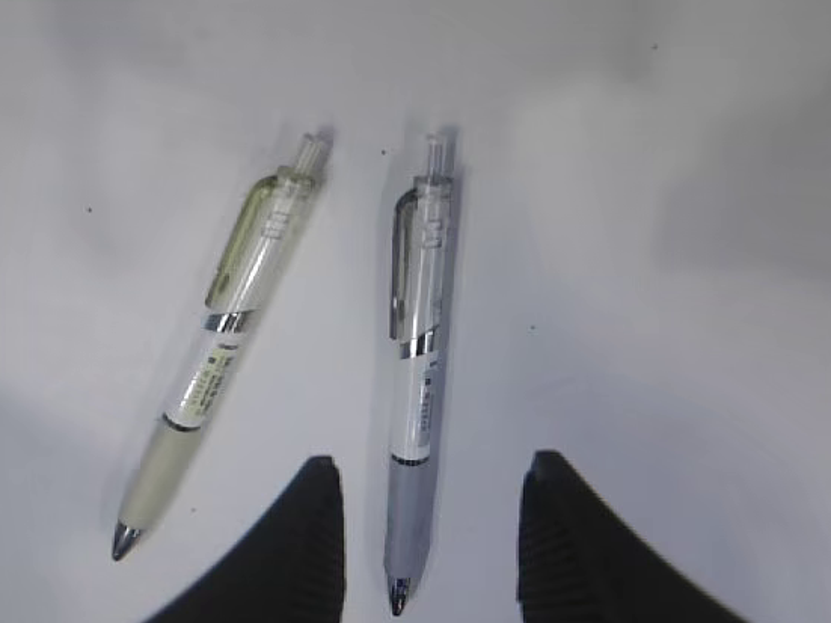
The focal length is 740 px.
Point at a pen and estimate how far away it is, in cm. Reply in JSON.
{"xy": [276, 201], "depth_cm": 20.7}
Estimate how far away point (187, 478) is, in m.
0.240
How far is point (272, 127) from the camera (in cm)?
21.0
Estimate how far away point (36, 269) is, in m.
0.226
